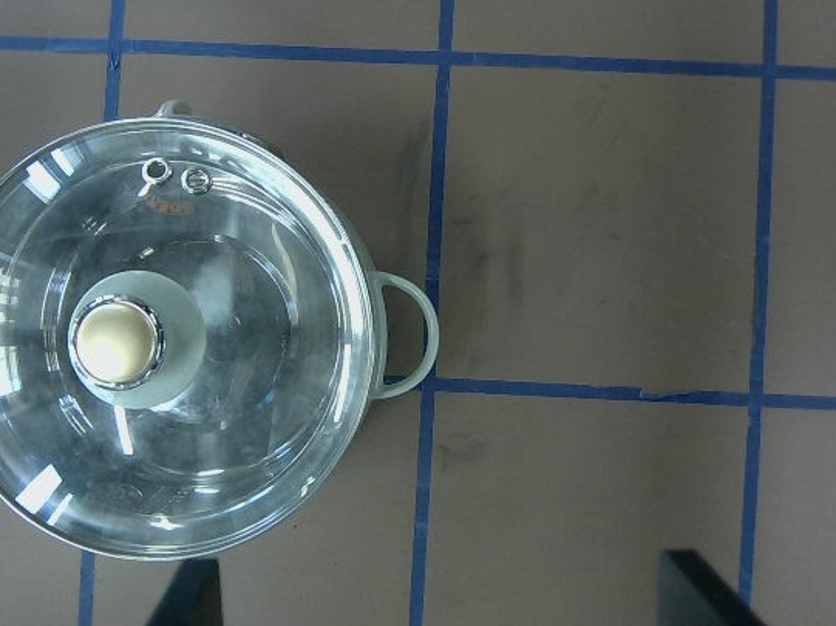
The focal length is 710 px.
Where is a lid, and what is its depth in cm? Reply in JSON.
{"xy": [155, 323], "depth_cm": 33.4}
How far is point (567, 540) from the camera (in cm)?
52.2
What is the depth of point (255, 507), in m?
0.39
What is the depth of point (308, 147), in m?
0.52
